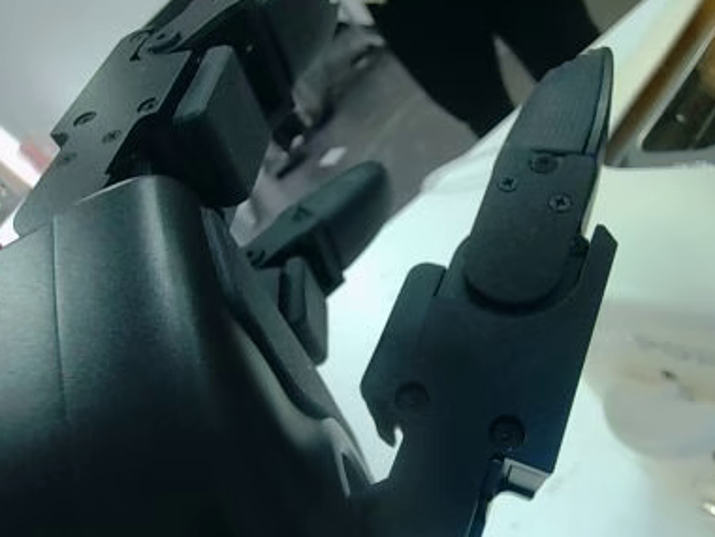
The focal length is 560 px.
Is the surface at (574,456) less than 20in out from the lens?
Yep.
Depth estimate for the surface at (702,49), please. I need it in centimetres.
20.8cm.
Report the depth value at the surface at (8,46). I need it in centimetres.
364.1cm.
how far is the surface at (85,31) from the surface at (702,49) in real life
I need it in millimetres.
3992mm.
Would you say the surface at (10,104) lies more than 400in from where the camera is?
Nope.
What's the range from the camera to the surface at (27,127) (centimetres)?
383.6cm.
